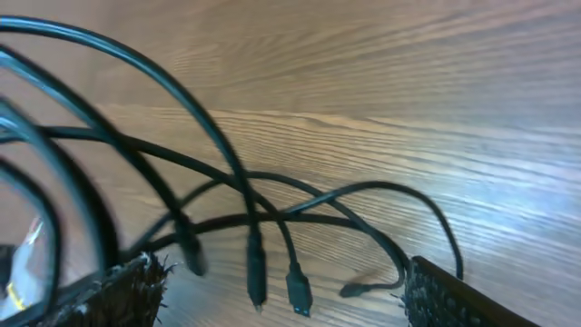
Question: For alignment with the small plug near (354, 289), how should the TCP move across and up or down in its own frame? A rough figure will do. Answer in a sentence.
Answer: The in-plane displacement from the gripper axis to the small plug near (354, 289) amounts to 3 in to the right and 6 in down.

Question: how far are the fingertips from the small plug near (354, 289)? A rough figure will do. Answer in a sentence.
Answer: Right now, the small plug near (354, 289) is 9 in from the gripper tips.

